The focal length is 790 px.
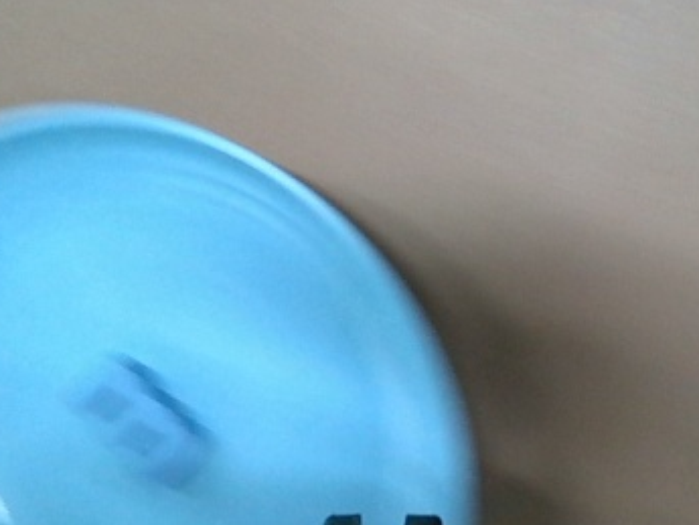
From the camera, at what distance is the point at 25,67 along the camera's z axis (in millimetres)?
238

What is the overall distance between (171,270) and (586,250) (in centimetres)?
11.6

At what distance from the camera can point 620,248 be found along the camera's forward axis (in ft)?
0.668

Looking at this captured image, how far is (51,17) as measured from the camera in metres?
0.234

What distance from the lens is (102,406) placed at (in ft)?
0.786

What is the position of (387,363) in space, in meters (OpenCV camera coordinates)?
(0.011, 0.027, 0.212)

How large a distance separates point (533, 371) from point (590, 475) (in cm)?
3.3

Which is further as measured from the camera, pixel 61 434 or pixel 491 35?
pixel 61 434

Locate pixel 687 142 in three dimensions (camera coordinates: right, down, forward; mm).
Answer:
(88, -31, 196)

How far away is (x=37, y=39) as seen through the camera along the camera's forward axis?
0.236m

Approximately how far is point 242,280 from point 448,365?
0.062 metres

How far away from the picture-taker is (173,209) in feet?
0.736

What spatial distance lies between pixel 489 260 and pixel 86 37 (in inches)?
5.17

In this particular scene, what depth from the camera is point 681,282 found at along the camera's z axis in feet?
0.659

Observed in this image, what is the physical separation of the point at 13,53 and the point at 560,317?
175 millimetres

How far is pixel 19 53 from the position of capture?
0.781 feet

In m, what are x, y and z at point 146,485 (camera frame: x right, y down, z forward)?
(-0.060, 0.067, 0.241)

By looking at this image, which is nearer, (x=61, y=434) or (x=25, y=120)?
(x=25, y=120)

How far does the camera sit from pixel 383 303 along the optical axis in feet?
0.673
